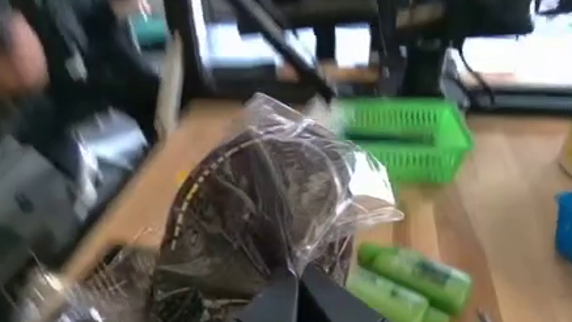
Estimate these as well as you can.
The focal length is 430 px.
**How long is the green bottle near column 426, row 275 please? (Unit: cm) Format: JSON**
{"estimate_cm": 9.8}

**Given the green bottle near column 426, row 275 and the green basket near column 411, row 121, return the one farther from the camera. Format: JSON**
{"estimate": "green basket"}

